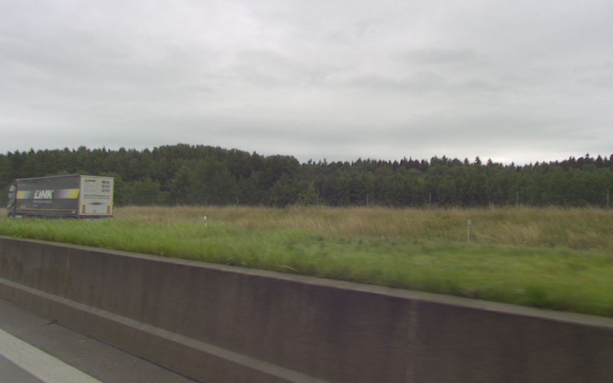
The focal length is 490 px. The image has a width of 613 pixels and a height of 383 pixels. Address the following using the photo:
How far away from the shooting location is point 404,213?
109 feet

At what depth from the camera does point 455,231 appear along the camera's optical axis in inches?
1102

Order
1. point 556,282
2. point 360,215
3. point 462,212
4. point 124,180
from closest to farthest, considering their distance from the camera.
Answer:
point 556,282 → point 462,212 → point 360,215 → point 124,180

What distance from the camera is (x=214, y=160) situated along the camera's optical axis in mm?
67281

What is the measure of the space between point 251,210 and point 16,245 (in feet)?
122

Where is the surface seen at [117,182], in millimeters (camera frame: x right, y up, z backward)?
(-13646, 634, -36288)

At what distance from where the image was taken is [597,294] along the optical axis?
2.61 meters

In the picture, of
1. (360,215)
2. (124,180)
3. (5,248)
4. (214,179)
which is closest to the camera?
(5,248)

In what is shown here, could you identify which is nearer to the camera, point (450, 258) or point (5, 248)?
point (450, 258)

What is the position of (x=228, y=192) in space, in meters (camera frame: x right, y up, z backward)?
(-10.38, -0.15, -66.67)

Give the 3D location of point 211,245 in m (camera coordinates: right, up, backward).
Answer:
(-1.32, -0.74, -6.99)

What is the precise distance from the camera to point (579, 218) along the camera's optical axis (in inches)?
993

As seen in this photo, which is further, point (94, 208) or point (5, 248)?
point (94, 208)

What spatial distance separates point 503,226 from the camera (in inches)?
1058

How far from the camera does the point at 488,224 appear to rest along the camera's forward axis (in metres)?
27.9

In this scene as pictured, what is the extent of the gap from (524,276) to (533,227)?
23.4 metres

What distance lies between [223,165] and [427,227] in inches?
1684

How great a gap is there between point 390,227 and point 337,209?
24.2ft

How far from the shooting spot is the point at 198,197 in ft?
220

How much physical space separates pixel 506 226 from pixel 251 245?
76.7 feet

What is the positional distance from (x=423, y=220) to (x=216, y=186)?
4088 cm

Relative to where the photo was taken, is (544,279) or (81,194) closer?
(544,279)

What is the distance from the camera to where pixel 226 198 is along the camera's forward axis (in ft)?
226
